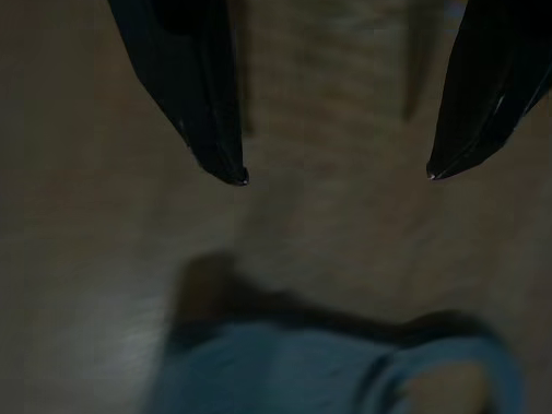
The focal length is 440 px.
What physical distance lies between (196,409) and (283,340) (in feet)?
0.114

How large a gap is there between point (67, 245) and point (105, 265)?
0.040 ft

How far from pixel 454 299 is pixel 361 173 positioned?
0.210 feet

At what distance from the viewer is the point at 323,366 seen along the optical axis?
0.477 feet

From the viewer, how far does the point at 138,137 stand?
129mm

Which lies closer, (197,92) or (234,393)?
(197,92)

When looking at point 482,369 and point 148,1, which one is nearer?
point 148,1

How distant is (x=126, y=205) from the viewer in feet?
0.432

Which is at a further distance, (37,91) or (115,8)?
(37,91)

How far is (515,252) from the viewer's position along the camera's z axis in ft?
0.537

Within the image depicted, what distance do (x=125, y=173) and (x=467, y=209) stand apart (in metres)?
0.118

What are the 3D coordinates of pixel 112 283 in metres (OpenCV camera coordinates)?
(-0.050, 0.024, 0.135)

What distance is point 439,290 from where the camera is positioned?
0.525 ft

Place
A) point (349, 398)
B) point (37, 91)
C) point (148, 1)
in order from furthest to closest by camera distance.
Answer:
point (349, 398) > point (37, 91) > point (148, 1)

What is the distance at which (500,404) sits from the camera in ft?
0.557

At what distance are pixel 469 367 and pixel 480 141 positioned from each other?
0.390 ft

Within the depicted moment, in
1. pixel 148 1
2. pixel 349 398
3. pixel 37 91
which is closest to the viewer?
pixel 148 1

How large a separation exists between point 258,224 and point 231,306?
29 mm

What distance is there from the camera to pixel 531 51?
6.7 cm

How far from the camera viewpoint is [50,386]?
0.137 meters

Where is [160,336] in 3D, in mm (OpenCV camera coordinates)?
(-38, 42, 141)

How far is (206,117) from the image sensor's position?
3.20 inches

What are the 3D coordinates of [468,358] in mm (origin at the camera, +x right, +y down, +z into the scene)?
(75, 59, 160)
